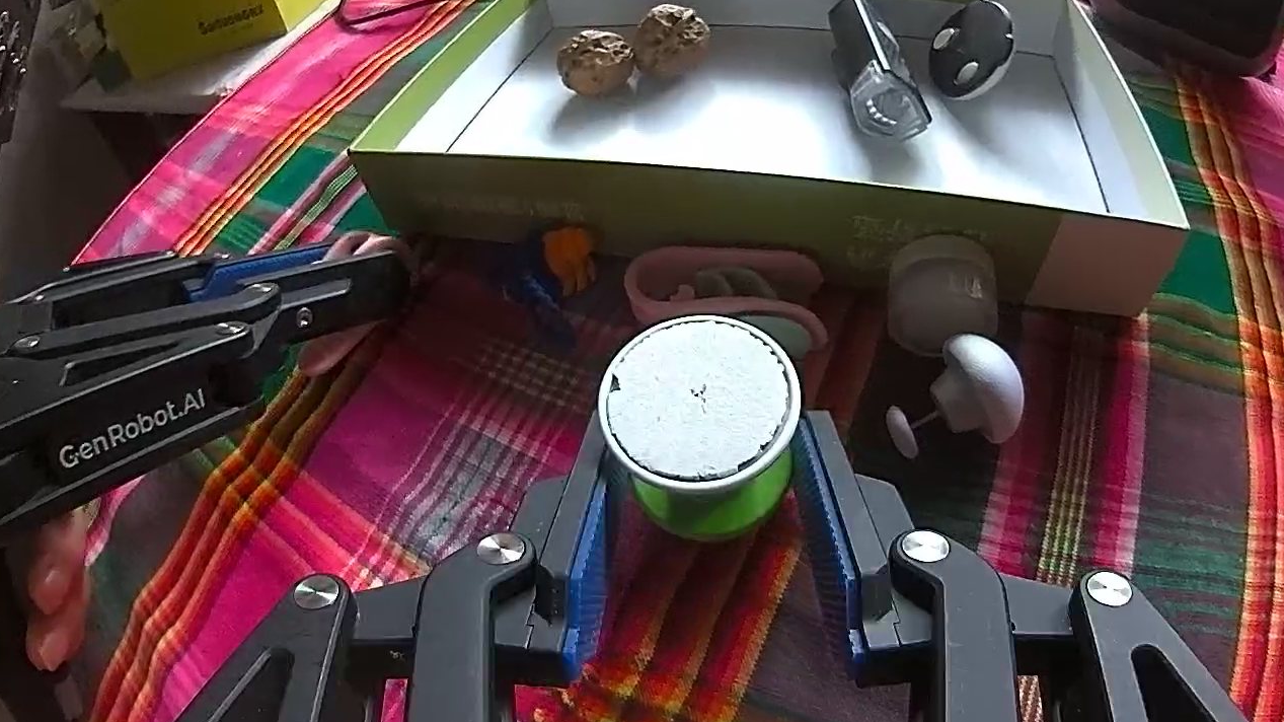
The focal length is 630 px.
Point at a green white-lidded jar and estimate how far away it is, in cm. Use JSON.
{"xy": [699, 400], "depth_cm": 10.2}
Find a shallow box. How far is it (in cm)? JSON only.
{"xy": [1054, 130], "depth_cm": 19.9}
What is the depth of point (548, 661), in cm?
6.5
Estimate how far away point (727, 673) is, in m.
0.10
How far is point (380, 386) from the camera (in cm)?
15.8
